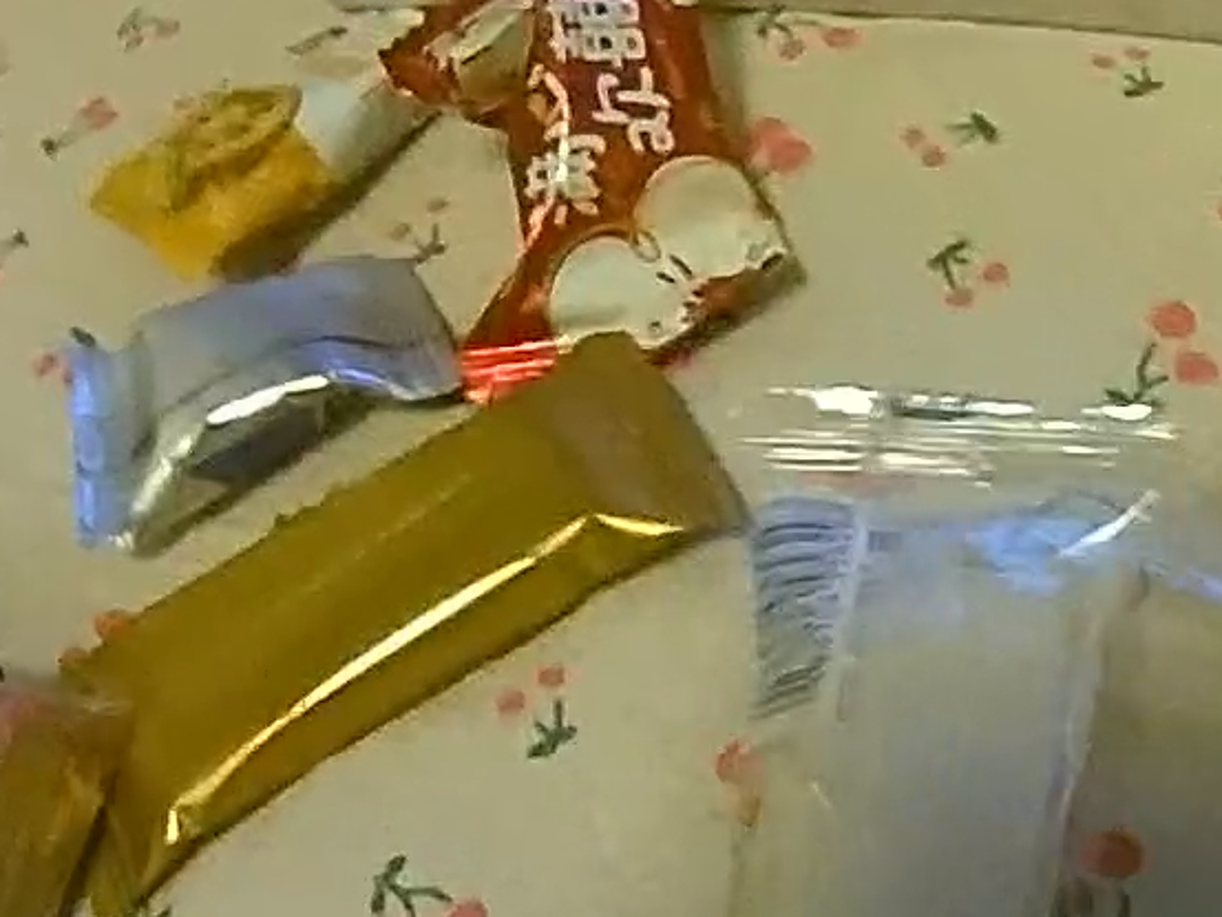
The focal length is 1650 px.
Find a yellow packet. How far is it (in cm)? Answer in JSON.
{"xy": [582, 473], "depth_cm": 21.7}
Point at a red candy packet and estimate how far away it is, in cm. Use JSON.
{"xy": [582, 54], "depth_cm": 23.3}
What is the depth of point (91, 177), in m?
0.298
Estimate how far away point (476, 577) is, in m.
0.215
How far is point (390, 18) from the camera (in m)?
0.299
